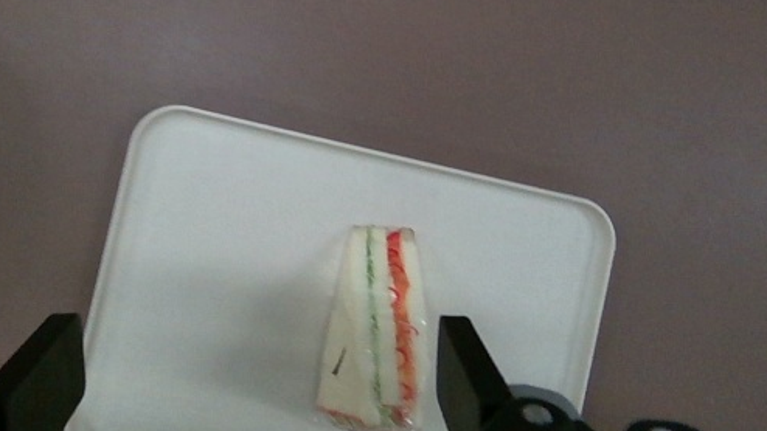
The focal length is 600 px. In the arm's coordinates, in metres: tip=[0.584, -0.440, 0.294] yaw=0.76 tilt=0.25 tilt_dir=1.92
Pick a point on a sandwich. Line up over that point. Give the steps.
Sandwich: pixel (376, 335)
Spot straight below the gripper: (253, 225)
Gap right in the image ≈ 0.078 m
Gap up in the image ≈ -0.067 m
Image right, in the arm's axes = (cos(yaw), sin(yaw)) = (cos(0.76), sin(0.76)) = (0.725, 0.689)
Image up, in the arm's axes = (-sin(yaw), cos(yaw)) = (-0.689, 0.725)
Move = gap right × image right + gap up × image up = 0.078 × (0.725, 0.689) + (-0.067) × (-0.689, 0.725) = (0.103, 0.005) m
Target = tip + move = (0.584, -0.440) + (0.103, 0.005) = (0.687, -0.435) m
Distance to move = √(0.103² + 0.005²) = 0.103 m
Lined up before the move (within 0.02 m)? 0.103 ≥ 0.02, so no
